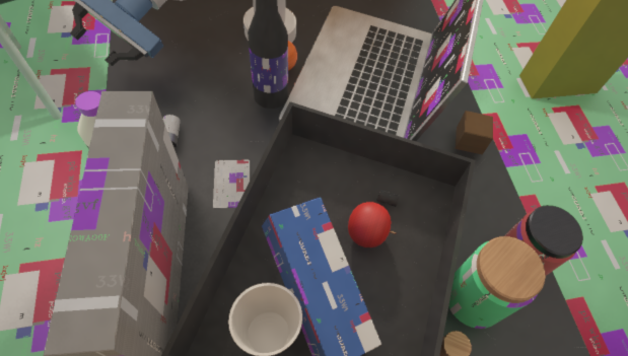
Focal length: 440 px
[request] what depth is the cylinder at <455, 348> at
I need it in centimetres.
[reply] ~55.0 cm
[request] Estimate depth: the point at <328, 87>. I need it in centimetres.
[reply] ~80.2 cm
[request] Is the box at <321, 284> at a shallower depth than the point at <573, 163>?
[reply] Yes
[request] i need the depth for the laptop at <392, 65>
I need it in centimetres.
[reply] ~84.2 cm
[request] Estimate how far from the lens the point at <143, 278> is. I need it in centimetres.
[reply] ~45.3 cm
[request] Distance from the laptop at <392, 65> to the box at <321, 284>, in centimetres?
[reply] ~48.9 cm
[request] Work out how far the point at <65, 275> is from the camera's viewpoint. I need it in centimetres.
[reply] ~39.8 cm
